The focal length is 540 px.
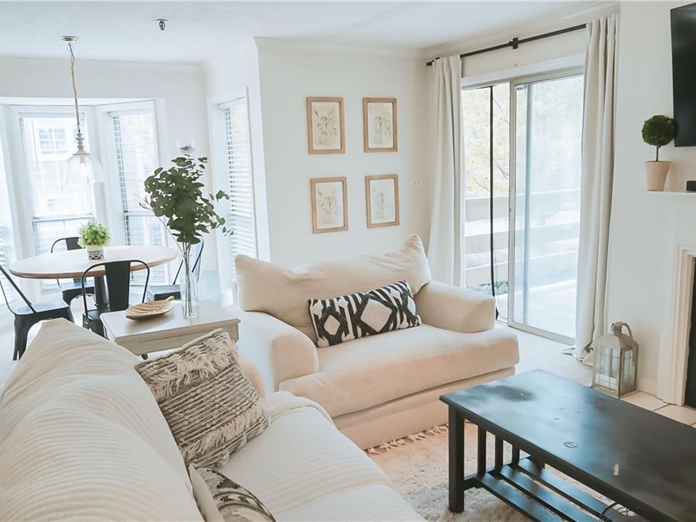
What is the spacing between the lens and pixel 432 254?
17.8 ft

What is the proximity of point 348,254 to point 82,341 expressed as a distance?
370 cm

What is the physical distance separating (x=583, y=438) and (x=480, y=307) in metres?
1.37

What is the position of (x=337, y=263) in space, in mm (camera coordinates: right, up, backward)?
(-66, -14, -3357)

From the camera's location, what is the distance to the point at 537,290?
4.66 metres

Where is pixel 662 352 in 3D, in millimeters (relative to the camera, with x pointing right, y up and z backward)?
(1881, -548, -3273)

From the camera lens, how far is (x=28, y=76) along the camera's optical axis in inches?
197

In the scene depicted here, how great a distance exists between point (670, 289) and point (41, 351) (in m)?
3.23

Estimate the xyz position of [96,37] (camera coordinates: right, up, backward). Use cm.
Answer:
(-195, 173, -421)

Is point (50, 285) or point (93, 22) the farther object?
point (50, 285)

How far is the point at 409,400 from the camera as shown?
112 inches

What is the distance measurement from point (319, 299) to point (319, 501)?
1656 millimetres

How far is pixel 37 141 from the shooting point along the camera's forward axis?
591cm

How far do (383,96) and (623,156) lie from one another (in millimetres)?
2412

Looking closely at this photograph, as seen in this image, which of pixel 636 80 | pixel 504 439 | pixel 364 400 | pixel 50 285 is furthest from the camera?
pixel 50 285

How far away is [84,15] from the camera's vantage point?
11.6ft

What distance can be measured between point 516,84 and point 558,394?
316 cm

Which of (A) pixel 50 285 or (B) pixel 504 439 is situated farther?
(A) pixel 50 285

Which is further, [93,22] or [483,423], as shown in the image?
[93,22]

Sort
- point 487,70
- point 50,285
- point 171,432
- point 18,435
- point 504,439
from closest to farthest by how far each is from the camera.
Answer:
point 18,435, point 171,432, point 504,439, point 487,70, point 50,285

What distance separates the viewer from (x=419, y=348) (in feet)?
9.54

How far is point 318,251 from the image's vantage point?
503 cm

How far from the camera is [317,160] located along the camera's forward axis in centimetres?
491
